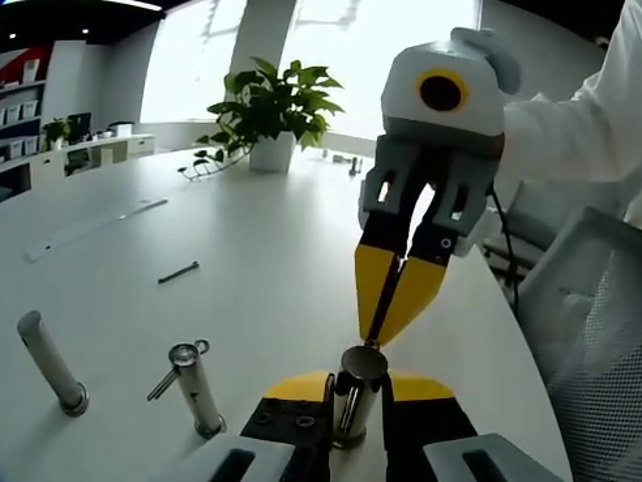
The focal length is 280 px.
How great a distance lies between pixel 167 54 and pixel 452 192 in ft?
14.131

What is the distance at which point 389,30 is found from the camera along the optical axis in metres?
1.906

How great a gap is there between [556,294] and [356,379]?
0.913 ft

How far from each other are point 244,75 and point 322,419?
850 mm

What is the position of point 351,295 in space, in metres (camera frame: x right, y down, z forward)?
(0.030, 0.054, 0.268)

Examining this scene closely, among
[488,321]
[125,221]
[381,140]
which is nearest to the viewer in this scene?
[381,140]

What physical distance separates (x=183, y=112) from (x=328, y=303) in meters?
3.649

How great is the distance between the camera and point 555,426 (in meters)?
0.114

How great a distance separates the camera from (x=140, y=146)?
8.226 ft

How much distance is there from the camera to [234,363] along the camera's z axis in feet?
0.558

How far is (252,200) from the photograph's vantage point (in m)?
0.523

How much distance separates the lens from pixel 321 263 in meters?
0.324

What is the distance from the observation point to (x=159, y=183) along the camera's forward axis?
579 mm

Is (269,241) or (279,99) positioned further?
(279,99)

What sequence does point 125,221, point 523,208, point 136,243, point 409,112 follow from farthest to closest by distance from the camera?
1. point 523,208
2. point 125,221
3. point 136,243
4. point 409,112

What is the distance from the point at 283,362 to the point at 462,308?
0.200 m

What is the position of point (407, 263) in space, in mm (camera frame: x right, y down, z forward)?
(44, 11, 135)

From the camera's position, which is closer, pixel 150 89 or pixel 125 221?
pixel 125 221

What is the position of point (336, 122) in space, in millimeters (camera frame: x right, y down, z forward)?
(116, -1086, 2362)

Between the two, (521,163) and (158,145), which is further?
(158,145)

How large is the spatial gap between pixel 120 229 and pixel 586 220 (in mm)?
618

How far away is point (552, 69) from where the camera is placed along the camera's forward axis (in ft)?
4.629

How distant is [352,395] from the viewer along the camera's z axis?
0.337ft
